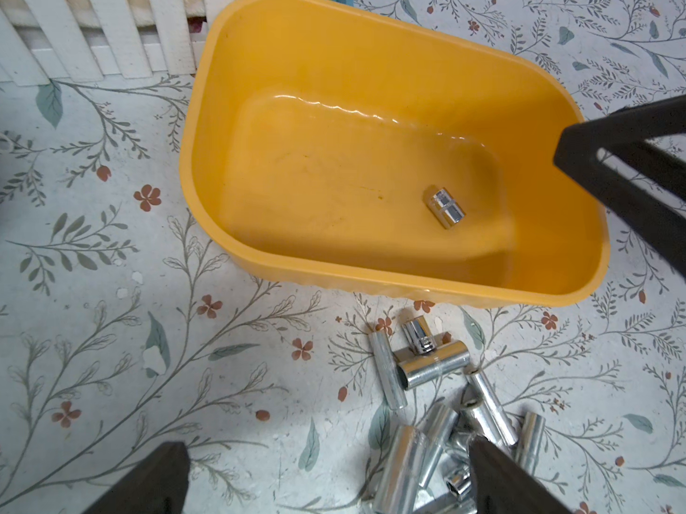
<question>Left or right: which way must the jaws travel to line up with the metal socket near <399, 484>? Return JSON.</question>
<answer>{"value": "right"}</answer>
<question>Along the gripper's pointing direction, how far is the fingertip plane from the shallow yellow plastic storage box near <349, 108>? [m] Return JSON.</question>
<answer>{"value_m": 0.214}</answer>
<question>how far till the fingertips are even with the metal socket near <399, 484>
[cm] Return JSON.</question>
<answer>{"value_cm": 4.2}</answer>
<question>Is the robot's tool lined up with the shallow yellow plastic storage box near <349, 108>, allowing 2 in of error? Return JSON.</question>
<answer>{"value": false}</answer>
